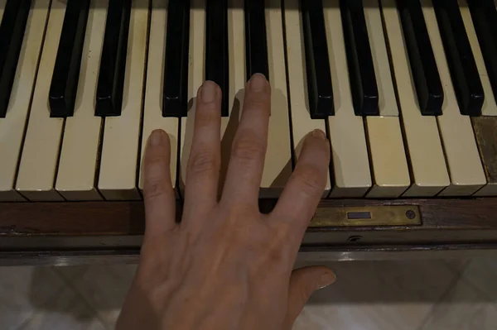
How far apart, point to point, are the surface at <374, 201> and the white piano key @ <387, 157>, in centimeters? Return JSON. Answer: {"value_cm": 3}
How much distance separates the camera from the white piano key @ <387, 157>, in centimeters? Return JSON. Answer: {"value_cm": 48}
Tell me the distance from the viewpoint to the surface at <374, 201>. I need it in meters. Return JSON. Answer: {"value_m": 0.49}
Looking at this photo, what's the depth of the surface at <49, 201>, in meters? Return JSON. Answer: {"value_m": 0.48}
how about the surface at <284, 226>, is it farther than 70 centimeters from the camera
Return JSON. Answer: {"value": false}
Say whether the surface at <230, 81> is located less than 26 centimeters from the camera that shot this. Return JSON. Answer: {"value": false}
